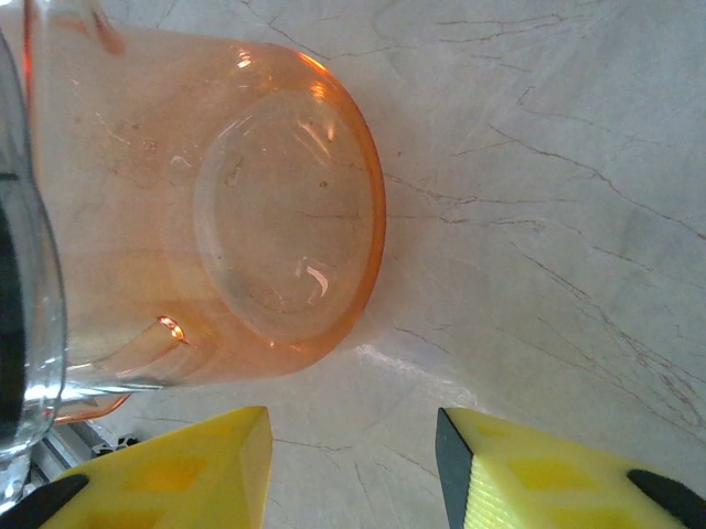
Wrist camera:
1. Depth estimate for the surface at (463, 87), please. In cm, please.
It's about 11.1 cm away.
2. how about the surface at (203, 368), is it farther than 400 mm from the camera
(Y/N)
N
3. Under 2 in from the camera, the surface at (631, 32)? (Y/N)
N
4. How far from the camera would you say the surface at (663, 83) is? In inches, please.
That's 3.5 in.
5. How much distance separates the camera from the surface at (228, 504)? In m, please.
0.065 m.
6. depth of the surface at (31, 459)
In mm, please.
The surface at (31, 459) sits about 312 mm away.
